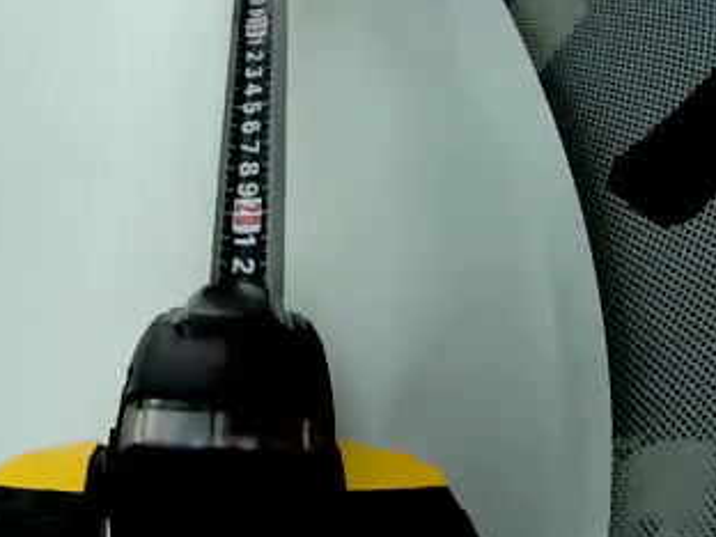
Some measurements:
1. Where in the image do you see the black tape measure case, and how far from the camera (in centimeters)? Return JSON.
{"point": [221, 400], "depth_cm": 8}
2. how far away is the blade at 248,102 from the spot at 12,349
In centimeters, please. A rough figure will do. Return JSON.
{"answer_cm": 15}
